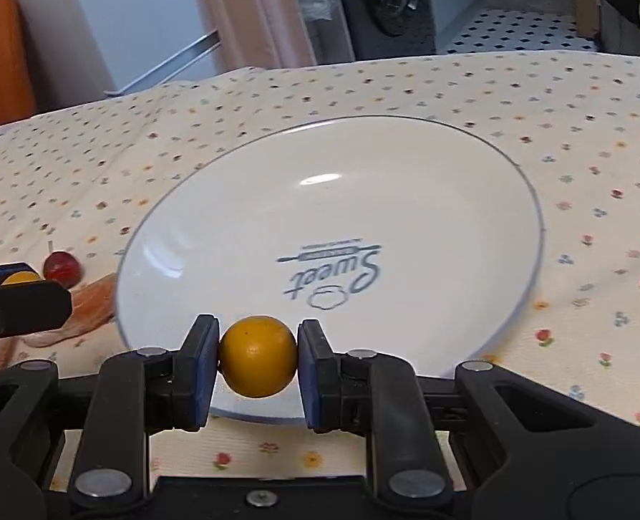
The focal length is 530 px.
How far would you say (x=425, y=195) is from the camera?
0.953 feet

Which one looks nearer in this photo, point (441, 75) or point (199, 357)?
point (199, 357)

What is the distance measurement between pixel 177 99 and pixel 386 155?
0.258 meters

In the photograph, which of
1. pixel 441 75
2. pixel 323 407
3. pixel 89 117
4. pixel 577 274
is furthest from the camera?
pixel 89 117

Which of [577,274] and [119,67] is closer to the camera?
[577,274]

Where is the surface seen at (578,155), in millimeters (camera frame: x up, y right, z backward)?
(61, 165, -306)

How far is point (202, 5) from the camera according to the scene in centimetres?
113.6

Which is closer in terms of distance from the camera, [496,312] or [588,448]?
[588,448]

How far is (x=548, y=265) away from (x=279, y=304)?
137 mm

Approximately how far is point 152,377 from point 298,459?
12.1 centimetres

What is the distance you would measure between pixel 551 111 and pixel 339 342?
0.787 feet

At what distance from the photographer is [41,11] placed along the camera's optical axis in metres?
0.944

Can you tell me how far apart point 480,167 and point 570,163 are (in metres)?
0.079

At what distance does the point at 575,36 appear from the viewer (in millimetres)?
2042

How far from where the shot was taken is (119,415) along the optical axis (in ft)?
0.241

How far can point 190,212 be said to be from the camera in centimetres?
30.2

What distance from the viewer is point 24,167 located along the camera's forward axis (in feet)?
1.575

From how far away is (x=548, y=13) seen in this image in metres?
2.277

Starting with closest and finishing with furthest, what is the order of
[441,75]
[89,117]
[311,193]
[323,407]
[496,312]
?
1. [323,407]
2. [496,312]
3. [311,193]
4. [441,75]
5. [89,117]

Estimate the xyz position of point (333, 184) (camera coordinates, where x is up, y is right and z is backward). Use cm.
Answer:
(4.5, 0.8, -31.6)

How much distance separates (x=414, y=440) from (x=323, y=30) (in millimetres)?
1602

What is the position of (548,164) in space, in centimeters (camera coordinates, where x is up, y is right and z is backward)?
(5.6, 14.3, -30.7)

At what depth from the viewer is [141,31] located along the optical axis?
1017 mm
